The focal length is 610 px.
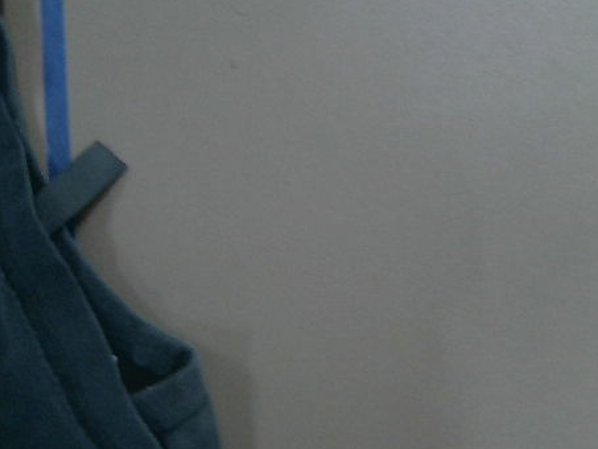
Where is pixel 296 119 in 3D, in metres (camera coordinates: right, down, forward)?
(-0.001, -0.040, 0.230)

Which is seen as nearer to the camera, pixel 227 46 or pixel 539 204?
pixel 539 204

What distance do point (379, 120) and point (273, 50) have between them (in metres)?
0.050

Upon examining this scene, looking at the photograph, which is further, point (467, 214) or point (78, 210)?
point (78, 210)

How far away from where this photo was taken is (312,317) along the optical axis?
8.68 inches

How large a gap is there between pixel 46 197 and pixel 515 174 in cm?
17.6

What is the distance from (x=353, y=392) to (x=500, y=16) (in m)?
0.147

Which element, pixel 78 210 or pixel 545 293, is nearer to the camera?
pixel 545 293

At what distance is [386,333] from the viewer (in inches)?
8.49

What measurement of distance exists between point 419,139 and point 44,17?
0.530 ft

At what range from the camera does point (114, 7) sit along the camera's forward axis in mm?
248

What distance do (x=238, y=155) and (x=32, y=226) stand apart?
81 millimetres

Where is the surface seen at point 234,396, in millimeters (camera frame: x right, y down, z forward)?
(-23, 62, 222)

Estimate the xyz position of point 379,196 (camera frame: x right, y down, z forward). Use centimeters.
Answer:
(2.9, -1.0, 22.2)

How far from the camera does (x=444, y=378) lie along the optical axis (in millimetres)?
211

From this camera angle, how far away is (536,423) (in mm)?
204

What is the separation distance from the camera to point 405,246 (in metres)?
0.218

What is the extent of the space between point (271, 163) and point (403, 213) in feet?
0.173

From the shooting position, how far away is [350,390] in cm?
21.5

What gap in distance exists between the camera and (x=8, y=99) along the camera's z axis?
0.245m

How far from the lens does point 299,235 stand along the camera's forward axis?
0.738 ft
